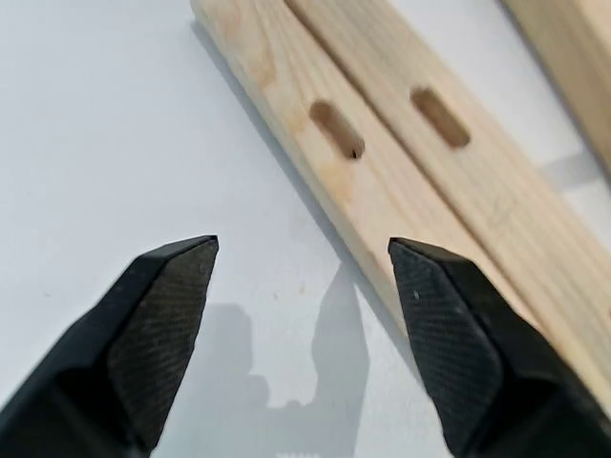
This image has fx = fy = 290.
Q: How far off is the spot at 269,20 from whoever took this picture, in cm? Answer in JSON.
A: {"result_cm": 14.4}
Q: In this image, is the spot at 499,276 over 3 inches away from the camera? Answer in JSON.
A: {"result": true}
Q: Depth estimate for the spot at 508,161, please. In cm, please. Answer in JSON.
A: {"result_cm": 12.5}
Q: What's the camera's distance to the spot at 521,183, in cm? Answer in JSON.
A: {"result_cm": 12.2}
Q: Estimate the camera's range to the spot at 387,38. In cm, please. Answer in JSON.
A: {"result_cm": 14.2}
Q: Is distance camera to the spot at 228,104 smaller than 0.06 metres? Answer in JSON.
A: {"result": false}
